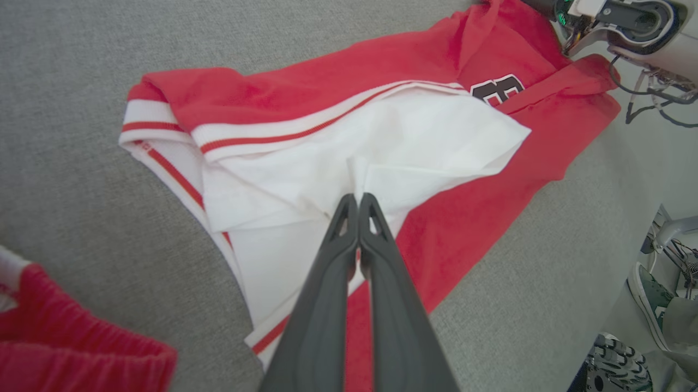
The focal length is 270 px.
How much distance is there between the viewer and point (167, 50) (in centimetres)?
12.1

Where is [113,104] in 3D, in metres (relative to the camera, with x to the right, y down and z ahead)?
(-0.097, -0.034, 0.107)

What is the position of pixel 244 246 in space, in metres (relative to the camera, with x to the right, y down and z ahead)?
(-0.041, 0.023, 0.106)

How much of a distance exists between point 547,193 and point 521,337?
102mm

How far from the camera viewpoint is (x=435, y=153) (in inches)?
5.85

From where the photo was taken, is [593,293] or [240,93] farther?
[593,293]

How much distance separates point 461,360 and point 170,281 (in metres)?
0.138

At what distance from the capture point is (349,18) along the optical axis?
17.4cm

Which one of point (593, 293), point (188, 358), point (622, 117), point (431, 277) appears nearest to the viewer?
point (188, 358)

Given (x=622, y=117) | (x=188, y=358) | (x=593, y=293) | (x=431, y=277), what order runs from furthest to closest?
(x=622, y=117)
(x=593, y=293)
(x=431, y=277)
(x=188, y=358)

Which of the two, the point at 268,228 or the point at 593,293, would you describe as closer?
the point at 268,228

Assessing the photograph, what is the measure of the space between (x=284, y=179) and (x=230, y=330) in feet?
0.205

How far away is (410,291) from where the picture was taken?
6.7 centimetres

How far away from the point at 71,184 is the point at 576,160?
1.042ft

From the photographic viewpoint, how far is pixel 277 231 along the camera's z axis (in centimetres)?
11.3

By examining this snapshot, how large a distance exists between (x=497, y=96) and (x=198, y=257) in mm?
209

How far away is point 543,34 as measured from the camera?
0.235 metres

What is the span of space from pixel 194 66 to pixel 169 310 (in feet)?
0.346

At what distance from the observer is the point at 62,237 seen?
8.8 centimetres

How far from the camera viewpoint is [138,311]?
0.090 m

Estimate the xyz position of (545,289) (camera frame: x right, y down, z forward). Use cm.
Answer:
(12.7, 6.6, 16.8)

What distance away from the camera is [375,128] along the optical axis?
142 mm

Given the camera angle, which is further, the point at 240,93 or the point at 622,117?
the point at 622,117
